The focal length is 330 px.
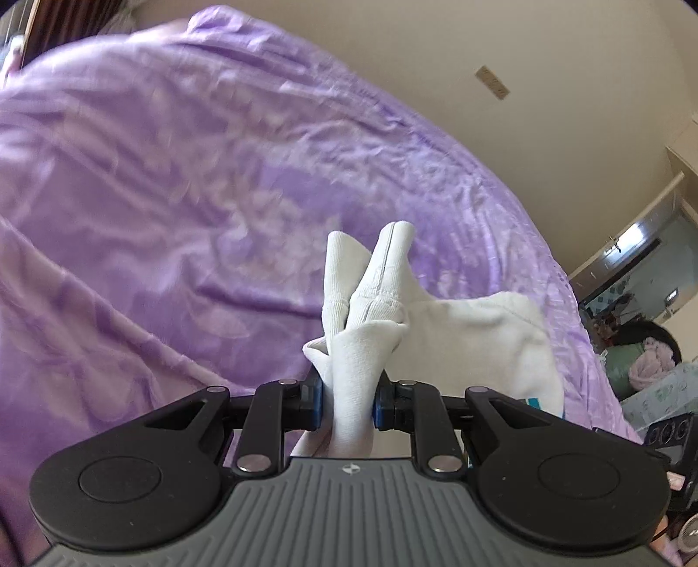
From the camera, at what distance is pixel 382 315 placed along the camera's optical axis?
5.84 inches

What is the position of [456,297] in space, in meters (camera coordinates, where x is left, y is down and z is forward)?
(-0.159, 0.010, 0.458)

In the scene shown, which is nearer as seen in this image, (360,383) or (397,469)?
(397,469)

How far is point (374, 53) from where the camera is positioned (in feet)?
4.71

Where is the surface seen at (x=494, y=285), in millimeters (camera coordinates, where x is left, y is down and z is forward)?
(-277, -9, 568)

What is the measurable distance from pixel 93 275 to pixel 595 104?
2622 millimetres

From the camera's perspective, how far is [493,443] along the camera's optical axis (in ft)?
0.22

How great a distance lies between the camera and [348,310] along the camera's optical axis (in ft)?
0.50

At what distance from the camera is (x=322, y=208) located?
1.239ft

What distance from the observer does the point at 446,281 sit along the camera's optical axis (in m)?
0.47

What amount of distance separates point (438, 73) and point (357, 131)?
1394mm

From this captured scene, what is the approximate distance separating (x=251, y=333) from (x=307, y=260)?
111mm

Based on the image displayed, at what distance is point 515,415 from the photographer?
7.9cm

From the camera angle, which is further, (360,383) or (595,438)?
(360,383)

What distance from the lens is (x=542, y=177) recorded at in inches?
77.46

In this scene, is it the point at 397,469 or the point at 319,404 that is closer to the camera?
the point at 397,469

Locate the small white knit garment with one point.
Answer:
[476, 336]

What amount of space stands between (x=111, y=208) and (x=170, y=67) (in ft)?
0.84
